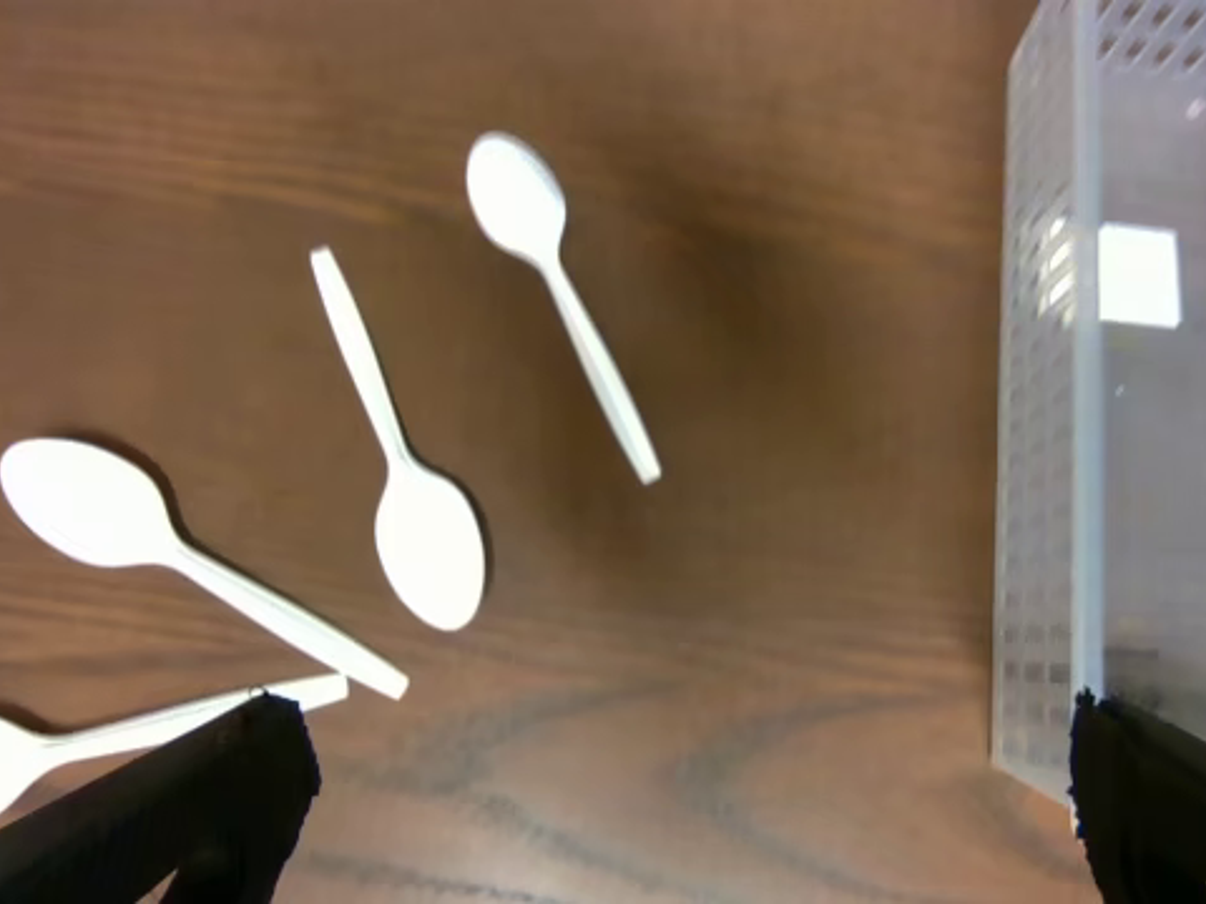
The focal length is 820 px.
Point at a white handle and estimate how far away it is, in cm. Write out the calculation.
Position in the image: (260, 603)
Opposite edges: (179, 554), (404, 691)
Size in the image = √((404 - 179)² + (691 - 554)²) = 263 px
Actual size ≈ 10.1 cm
Depth = focal length × actual size / size in the image = 820 × 10.1 / 263 = 31.5 cm
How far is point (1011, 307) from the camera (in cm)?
33.9
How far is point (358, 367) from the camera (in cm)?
33.0
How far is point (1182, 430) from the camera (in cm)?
34.5
